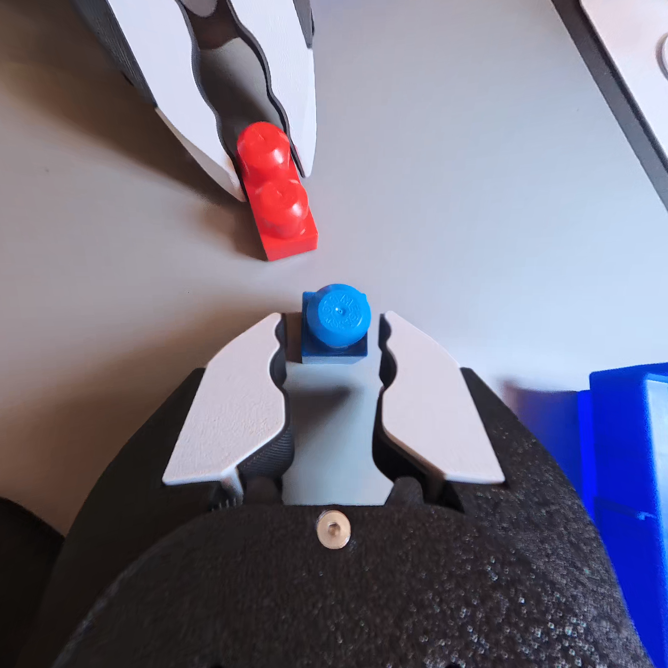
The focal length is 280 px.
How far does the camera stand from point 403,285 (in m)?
0.182

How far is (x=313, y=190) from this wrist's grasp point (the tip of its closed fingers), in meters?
0.099

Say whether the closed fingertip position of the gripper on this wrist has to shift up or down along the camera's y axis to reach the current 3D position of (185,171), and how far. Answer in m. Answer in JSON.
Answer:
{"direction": "up", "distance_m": 0.097}

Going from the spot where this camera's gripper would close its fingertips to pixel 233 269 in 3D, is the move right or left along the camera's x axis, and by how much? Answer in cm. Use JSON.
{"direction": "left", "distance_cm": 6.2}

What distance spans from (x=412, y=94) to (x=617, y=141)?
6.74 inches

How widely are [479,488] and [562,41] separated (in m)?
0.377

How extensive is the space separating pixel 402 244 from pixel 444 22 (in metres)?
0.208

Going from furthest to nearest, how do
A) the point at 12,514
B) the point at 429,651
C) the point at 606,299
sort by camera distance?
the point at 606,299, the point at 12,514, the point at 429,651

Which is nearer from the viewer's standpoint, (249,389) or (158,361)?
(249,389)

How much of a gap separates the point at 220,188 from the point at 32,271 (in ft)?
0.381

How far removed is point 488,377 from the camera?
175 millimetres

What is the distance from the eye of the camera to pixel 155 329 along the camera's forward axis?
160mm

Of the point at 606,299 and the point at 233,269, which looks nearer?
the point at 233,269

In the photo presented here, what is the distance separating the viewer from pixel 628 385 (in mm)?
133

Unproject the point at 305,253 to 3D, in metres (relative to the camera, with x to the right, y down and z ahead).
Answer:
(-0.018, -0.052, 0.179)

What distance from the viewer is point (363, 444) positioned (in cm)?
16.0

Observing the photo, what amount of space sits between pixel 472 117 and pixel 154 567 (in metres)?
0.298

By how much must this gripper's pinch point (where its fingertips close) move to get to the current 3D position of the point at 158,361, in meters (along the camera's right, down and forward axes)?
(-0.098, 0.024, 0.013)

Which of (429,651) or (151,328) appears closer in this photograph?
(429,651)

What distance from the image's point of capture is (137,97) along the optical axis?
189 mm

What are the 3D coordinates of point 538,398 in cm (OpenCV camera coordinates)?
(12.8, 4.1, 17.6)

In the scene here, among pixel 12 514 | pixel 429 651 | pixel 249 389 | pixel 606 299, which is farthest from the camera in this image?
pixel 606 299

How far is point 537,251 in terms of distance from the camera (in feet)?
0.646

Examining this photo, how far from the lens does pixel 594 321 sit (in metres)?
0.191

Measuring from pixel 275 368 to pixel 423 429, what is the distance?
0.051 metres

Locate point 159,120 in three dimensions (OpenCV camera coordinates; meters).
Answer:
(-0.116, -0.142, 0.187)

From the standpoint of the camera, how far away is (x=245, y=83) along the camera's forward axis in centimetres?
20.0
